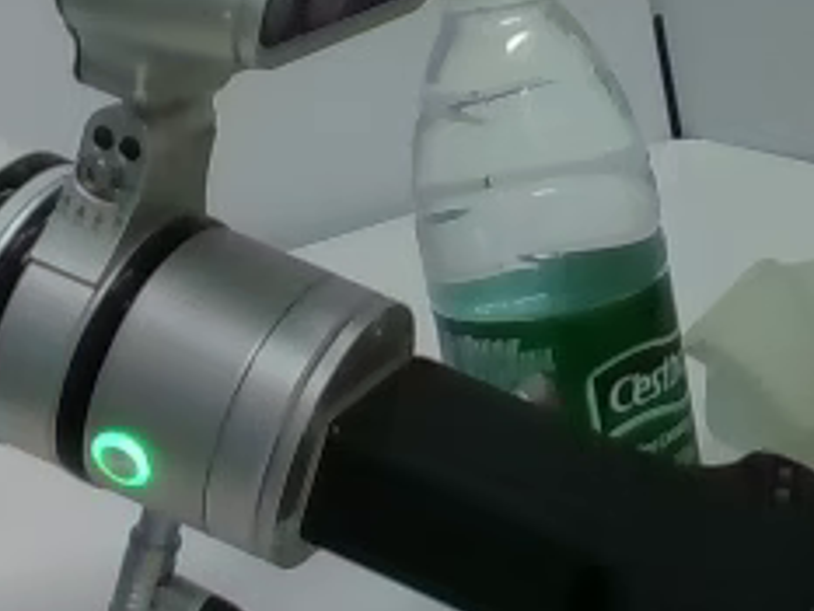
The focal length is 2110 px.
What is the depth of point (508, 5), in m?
0.498
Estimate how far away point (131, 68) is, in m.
0.384
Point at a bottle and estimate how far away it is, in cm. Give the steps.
Pixel: (539, 186)
Opposite edges: (415, 210), (650, 172)
Size in the image = √((650 − 415)² + (210 − 172)²) = 238 px
True size ≈ 5.7 cm
Distance from the camera = focal length × true size ÷ size in the image = 2110 × 5.7 ÷ 238 = 50.5 cm
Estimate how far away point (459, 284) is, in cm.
50.2
